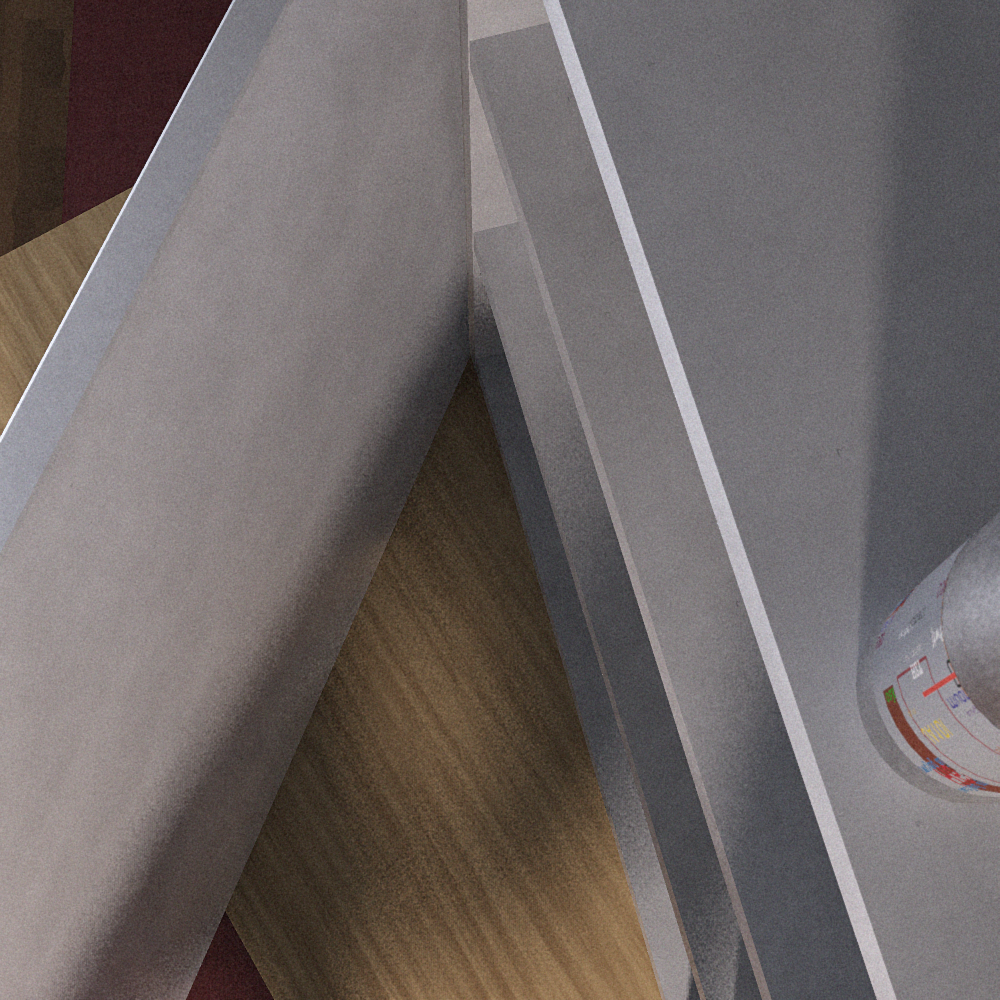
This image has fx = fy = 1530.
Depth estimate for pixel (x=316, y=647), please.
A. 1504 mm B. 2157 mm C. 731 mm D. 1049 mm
C.
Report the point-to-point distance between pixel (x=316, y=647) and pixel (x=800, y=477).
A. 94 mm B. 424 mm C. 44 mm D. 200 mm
B.
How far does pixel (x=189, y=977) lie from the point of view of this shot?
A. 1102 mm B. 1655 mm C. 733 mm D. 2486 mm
C.
